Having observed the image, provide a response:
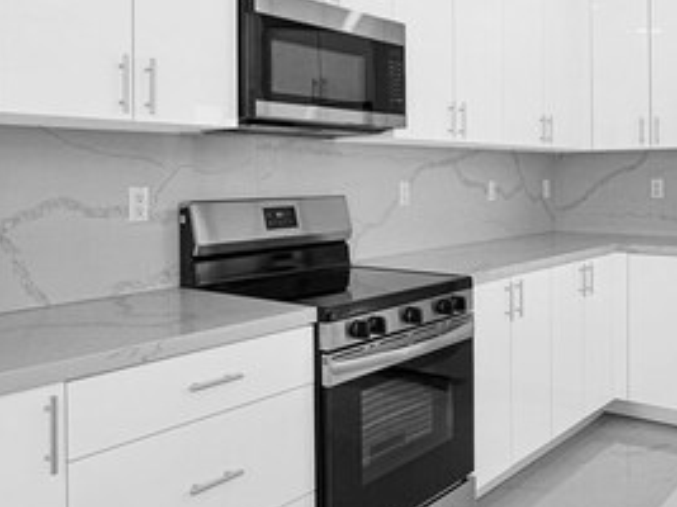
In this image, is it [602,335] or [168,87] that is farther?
[602,335]

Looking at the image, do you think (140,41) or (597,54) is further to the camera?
(597,54)

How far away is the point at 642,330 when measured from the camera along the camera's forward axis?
3703mm

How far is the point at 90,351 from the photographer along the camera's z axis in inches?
64.9

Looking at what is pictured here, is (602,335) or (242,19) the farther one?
(602,335)

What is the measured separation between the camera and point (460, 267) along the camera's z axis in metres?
2.90

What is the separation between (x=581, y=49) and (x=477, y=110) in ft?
3.61

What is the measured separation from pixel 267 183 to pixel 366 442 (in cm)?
97

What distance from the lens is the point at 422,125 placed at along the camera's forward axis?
2874 millimetres

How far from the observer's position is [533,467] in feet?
11.0

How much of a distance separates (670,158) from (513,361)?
5.80 ft

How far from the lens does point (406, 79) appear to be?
2777 mm

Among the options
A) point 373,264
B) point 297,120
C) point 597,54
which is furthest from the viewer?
point 597,54

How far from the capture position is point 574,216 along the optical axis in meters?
4.45

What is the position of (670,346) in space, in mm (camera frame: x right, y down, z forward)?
(1571, 426, 3635)

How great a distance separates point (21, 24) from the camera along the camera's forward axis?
1704 mm

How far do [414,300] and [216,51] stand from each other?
93cm

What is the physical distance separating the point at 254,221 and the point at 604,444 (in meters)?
2.02

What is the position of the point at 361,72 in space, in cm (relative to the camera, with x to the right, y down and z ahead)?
(8, -60, 249)

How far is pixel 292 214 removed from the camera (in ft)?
9.10

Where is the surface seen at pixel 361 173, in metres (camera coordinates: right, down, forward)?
(0.10, -0.34, 3.15)

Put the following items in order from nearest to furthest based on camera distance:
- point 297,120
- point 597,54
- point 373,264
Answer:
point 297,120 < point 373,264 < point 597,54

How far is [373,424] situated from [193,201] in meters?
0.89
